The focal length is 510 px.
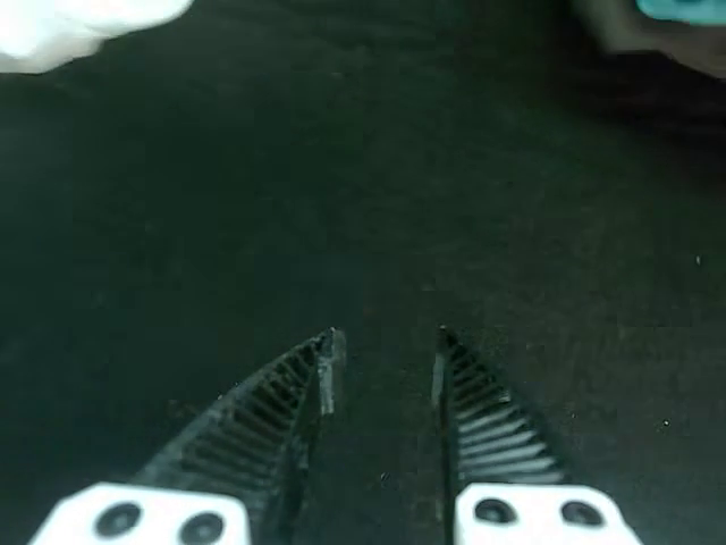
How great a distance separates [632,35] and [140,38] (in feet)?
0.506

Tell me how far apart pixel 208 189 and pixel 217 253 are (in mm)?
23

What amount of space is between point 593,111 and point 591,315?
7.1cm

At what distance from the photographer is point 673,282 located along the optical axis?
0.604ft

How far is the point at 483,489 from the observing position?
0.078 metres

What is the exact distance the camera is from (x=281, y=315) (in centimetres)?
18.7

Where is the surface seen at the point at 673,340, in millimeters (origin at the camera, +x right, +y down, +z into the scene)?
(114, 27, 188)

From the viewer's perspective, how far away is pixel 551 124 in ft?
0.573

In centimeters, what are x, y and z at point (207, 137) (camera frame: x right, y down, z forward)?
(-5.2, -4.4, 17.8)

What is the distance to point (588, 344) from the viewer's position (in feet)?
0.617

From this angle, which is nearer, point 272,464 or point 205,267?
point 272,464

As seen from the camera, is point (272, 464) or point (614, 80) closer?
point (272, 464)

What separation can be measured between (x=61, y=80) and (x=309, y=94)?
0.084m

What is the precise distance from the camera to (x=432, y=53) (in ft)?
0.563

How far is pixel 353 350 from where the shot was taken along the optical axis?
0.621 feet

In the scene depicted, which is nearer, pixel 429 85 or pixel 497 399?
pixel 497 399

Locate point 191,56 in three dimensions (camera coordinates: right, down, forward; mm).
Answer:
(-56, -70, 173)

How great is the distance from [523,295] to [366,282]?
0.185ft

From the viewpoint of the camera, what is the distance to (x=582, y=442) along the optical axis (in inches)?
7.64

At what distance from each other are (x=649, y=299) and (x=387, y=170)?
4.11 inches

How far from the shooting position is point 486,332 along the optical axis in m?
0.188
